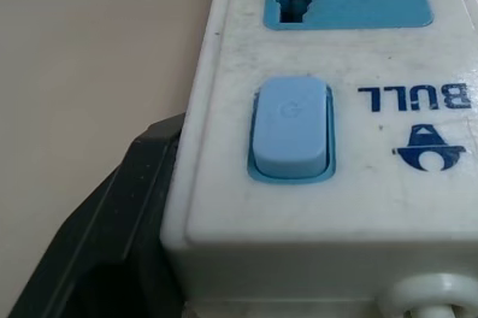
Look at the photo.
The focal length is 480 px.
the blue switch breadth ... 1.1 cm
